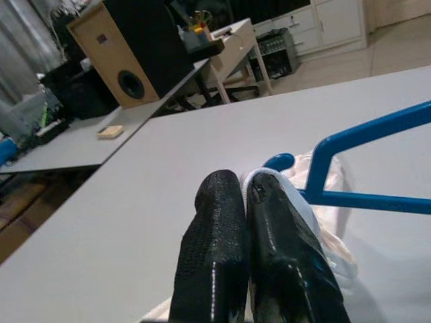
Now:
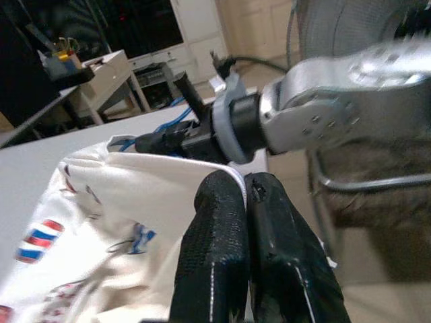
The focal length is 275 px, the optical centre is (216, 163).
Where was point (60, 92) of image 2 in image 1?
[194, 64]
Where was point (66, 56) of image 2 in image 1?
[200, 29]
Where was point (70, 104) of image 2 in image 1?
[201, 76]
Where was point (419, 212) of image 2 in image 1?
out of view
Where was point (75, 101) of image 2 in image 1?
[205, 74]
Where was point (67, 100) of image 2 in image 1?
[199, 72]
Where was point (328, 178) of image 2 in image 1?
out of view
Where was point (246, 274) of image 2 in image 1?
on the gripper
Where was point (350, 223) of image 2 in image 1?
out of view
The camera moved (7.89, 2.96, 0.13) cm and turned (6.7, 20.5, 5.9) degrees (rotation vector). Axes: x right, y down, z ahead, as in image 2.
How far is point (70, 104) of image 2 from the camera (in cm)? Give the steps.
In image 1: (201, 76)
Lens distortion: small
Without the rotation = (201, 76) rotated by (-6.7, -20.5, -5.9) degrees = (90, 112)
Disparity in x = 90 - 70 = 20 px
Pixels from centre = 90 - 216 = -126 px
Depth = (focal length * move right - pixels from centre * move ahead) / disparity = (275 * 7.89 - (-126) * 0.13) / 20 = (2169.75 - (-16.38)) / 20 = 2186.13 / 20 = 109.3 cm
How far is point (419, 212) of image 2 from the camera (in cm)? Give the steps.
In image 1: out of view, so can't triangulate
Estimated depth: about 61.2 cm
